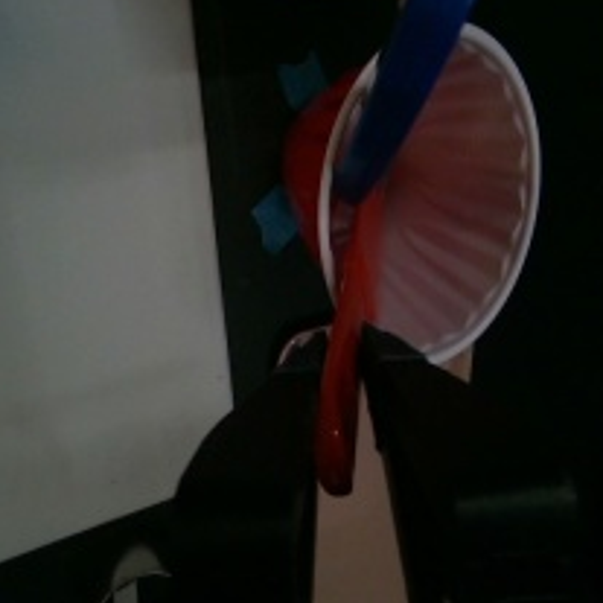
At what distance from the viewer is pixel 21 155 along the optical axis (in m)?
0.217

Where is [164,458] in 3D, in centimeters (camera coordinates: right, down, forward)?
(-8.1, 7.0, 27.5)

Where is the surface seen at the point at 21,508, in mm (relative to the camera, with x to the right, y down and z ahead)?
(-151, 84, 251)

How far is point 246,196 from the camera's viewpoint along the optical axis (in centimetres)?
25.8

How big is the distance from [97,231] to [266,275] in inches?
3.62

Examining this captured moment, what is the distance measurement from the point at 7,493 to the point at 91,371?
6.5 centimetres

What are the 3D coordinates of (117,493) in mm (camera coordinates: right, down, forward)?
(-107, 84, 269)

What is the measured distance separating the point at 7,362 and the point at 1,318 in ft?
0.057

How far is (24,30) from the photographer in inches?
8.14

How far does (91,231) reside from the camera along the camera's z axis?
9.22 inches

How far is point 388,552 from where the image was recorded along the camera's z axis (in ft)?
1.166

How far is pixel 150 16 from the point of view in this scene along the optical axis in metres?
0.222

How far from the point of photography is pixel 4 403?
23.7cm

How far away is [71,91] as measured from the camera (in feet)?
0.715

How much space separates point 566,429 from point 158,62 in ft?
1.322

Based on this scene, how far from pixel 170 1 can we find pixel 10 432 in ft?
0.601

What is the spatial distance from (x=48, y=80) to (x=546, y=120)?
1.035ft

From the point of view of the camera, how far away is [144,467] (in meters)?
0.271
